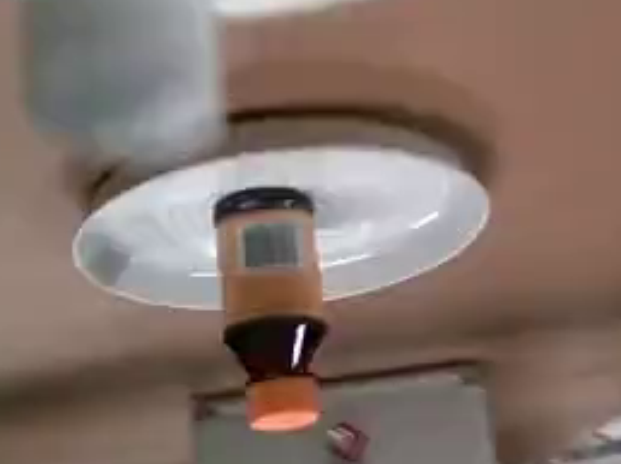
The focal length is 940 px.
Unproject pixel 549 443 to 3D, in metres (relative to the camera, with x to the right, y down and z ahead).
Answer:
(0.382, 0.338, 1.444)

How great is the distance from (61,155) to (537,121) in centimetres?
19.1

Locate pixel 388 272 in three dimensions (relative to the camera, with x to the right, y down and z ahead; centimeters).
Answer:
(4.3, 2.2, 49.8)

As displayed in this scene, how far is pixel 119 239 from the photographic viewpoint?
43.6 cm

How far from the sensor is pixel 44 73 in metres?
0.167

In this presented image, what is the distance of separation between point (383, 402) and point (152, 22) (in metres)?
0.652

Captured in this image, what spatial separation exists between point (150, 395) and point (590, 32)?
535mm

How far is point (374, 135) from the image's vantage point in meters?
0.358

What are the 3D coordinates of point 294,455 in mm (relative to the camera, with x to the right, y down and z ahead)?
(-11, 185, 774)

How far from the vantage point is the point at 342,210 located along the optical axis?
17.41 inches

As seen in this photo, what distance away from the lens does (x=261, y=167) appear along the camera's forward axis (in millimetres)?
387

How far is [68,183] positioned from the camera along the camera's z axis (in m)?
0.395

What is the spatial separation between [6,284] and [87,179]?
0.422 feet

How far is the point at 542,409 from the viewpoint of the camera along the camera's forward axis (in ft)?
3.659

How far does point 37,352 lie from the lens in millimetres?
610

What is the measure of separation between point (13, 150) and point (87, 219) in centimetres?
3.9

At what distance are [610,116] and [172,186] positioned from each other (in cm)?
18.7

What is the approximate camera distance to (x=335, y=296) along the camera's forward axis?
514mm
